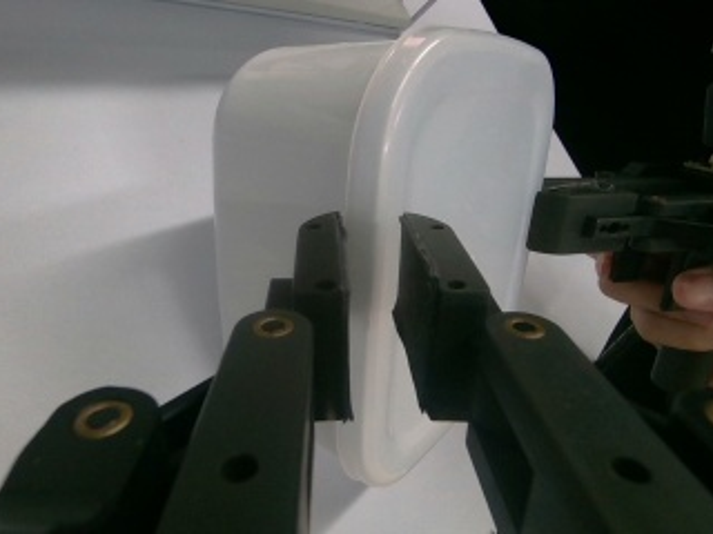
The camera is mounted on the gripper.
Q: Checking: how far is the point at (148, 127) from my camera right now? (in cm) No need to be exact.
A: 19
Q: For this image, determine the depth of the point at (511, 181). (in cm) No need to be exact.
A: 18
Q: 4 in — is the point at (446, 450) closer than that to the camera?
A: No
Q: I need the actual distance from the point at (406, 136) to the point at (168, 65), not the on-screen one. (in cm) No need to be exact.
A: 15
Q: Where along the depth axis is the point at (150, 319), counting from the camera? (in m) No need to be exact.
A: 0.16
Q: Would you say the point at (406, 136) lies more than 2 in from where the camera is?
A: Yes
